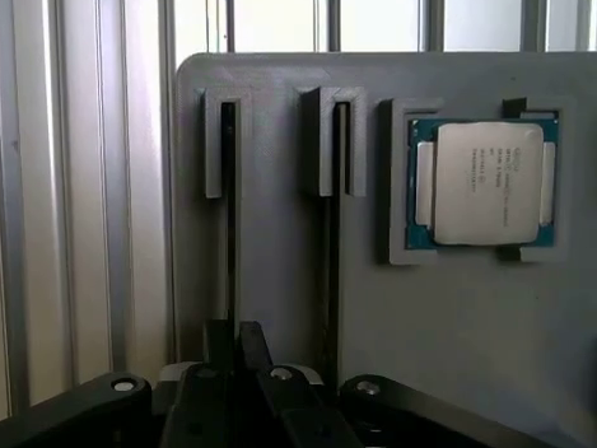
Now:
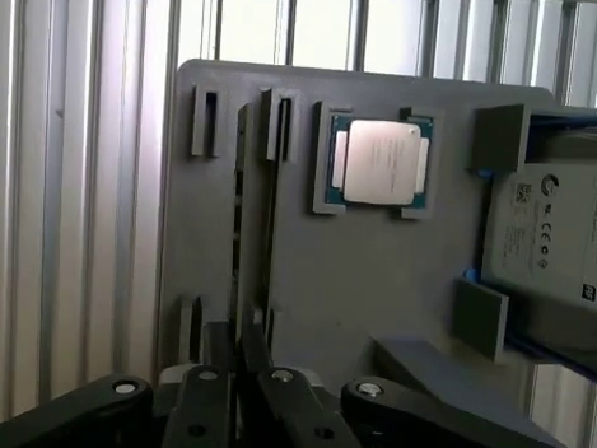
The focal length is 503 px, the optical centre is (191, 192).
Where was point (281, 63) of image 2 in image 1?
[324, 43]
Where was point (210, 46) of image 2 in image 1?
[220, 29]
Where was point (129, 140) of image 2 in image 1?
[114, 177]
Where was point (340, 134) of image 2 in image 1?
[423, 146]
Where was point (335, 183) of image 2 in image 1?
[420, 220]
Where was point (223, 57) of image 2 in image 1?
[240, 46]
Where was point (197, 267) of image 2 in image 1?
hidden
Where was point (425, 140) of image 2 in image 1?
[550, 145]
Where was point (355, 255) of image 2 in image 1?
[452, 316]
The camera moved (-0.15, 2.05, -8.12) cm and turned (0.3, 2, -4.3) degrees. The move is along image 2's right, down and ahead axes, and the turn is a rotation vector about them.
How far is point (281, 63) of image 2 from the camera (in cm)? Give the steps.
Match in image 1: (324, 43)
Lens distortion: small
With the camera's turn undone = (324, 43) rotated by (-0.3, -2, 4.3) degrees = (316, 57)
Disparity in x = 316 - 281 = 35 px
Pixels from centre = 316 - 191 = 125 px
Depth = (focal length × move right - pixels from centre × move ahead) / disparity = (503 × (-0.15) - 125 × (-8.12)) / 35 = (-75.45 - (-1015)) / 35 = 939.55 / 35 = 26.8 cm
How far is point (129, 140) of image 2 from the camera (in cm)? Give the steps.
Match in image 1: (114, 177)
Lens distortion: small
With the camera's turn undone = (114, 177) rotated by (-0.3, -2, 4.3) degrees = (97, 173)
Disparity in y = 173 - 140 = 33 px
Pixels from centre = 173 - 192 = -19 px
Depth = (focal length × move down - pixels from centre × move ahead) / disparity = (503 × 2.05 - (-19) × (-8.12)) / 33 = (1031.15 - 154.28) / 33 = 876.87 / 33 = 26.6 cm
